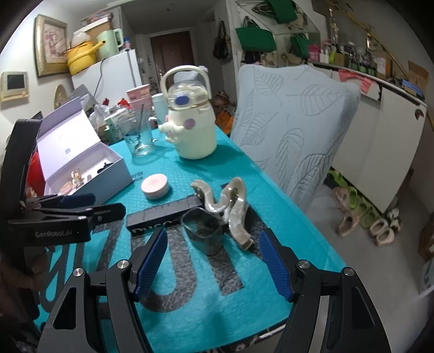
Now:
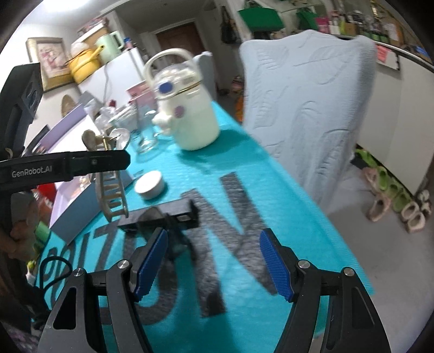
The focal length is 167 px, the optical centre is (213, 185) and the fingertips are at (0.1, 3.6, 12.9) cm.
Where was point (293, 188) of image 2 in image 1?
[283, 198]
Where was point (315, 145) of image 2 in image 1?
[297, 165]
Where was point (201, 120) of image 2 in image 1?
[205, 134]
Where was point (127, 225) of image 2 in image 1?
[137, 224]
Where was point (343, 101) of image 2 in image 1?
[325, 132]
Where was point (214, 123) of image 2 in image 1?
[214, 138]
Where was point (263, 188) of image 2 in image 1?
[259, 196]
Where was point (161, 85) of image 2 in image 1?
[178, 97]
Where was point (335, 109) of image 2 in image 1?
[317, 137]
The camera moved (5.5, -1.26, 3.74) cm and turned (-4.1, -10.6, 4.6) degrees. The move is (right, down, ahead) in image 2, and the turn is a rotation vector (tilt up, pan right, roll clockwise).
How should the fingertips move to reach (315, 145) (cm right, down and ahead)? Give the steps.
Match in image 1: (297, 165)
Lens distortion: too large to triangulate
Estimated depth ≈ 25.4 cm
Right of the camera ≈ 18.4 cm
Down from the camera ≈ -7.1 cm
From the fingertips = (right, down, depth) - fingertips = (18.4, -7.1, 25.4) - (0.1, 3.6, 12.9) = (18.3, -10.7, 12.5) cm
Between the fingers? no
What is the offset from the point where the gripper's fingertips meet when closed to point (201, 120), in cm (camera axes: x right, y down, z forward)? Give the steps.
Match in image 1: (205, 134)
Lens distortion: small
With the camera's turn undone = (205, 134) rotated by (4.1, 10.6, -4.6) degrees = (232, 120)
Disparity in x = 232 - 201 = 31 px
Pixels from centre = 232 - 213 = 19 px
Depth = (focal length × move right - pixels from centre × move ahead) / disparity = (167 × 5.5 - 19 × 3.74) / 31 = (918.5 - 71.06) / 31 = 847.44 / 31 = 27.3 cm
Right of the camera ≈ -2.2 cm
Down from the camera ≈ -11.1 cm
From the fingertips = (right, down, depth) - fingertips = (-2.2, -11.1, 27.3) - (0.1, 3.6, 12.9) = (-2.3, -14.7, 14.4) cm
Between the fingers? no
